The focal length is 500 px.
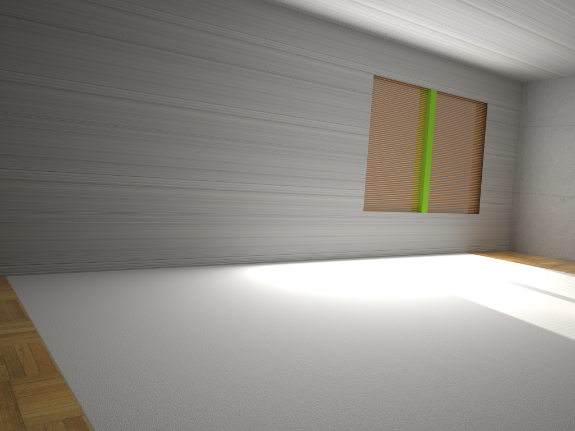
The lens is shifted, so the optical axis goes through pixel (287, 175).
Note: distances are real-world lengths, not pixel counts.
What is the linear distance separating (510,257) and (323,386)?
6713mm

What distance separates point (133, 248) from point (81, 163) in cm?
102

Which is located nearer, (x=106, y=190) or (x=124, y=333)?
(x=124, y=333)

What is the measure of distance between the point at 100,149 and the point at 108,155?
96 mm

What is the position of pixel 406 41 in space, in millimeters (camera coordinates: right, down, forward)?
(1716, -1937, 7140)

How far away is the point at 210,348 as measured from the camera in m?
3.06

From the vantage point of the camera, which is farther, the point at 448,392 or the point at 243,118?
the point at 243,118

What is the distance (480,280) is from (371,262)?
139 cm

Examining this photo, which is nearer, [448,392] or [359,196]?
[448,392]

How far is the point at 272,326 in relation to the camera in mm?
3593

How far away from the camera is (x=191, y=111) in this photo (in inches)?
213

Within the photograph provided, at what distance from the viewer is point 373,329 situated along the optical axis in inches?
146

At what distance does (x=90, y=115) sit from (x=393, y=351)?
11.4 ft

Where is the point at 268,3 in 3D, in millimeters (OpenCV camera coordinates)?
(-231, -2055, 5922)

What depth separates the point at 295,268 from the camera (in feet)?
19.2

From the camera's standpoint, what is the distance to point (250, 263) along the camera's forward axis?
5950 millimetres

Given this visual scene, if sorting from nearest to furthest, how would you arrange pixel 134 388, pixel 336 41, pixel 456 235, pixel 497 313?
pixel 134 388 < pixel 497 313 < pixel 336 41 < pixel 456 235

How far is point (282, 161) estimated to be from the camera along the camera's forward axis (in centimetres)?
615

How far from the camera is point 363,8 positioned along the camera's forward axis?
5901mm

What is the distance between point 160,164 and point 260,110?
1390 mm

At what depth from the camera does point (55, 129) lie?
463 centimetres

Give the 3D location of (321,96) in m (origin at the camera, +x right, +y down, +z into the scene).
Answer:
(0.44, -1.03, 6.47)

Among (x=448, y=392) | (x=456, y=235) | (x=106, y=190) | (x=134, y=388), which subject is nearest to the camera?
(x=134, y=388)
